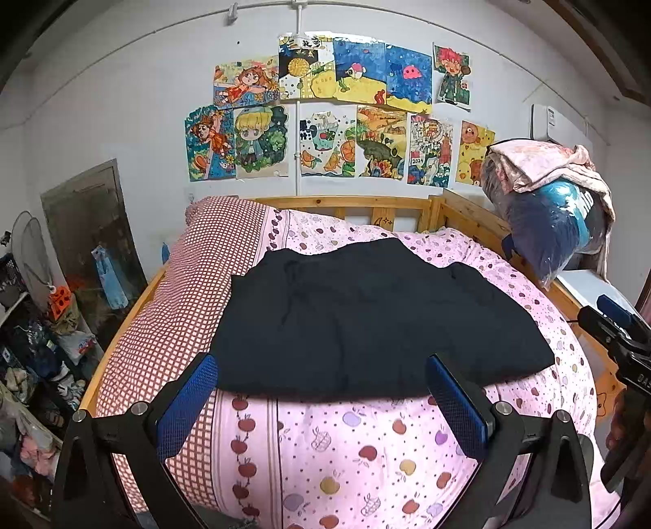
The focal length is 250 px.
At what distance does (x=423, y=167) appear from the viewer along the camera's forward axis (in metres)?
1.110

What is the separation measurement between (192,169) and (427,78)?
1244 mm

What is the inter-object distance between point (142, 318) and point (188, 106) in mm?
1067

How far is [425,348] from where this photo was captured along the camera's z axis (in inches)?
9.26

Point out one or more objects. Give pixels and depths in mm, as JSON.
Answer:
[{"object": "headboard", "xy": [358, 204], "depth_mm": 1141}, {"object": "garment", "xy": [365, 317], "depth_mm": 259}, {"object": "red-checked bedding", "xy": [175, 308], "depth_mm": 378}, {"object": "bed", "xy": [365, 447], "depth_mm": 208}]

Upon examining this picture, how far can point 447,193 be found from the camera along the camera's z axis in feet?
3.625

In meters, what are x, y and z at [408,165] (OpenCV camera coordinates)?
(0.429, -0.577, 1.101)

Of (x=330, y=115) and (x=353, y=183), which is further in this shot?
(x=353, y=183)

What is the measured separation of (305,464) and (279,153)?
1.145 metres

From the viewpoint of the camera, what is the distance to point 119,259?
122.5cm

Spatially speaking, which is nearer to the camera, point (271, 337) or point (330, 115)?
point (271, 337)

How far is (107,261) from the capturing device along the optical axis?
1204mm

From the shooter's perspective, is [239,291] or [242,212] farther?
[242,212]

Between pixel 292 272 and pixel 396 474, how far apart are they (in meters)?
0.275

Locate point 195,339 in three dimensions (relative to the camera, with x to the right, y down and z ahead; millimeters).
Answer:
(-184, 84, 323)

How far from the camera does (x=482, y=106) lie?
89.9 cm

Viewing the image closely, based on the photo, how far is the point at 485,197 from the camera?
1.201 metres

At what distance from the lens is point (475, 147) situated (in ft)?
3.424
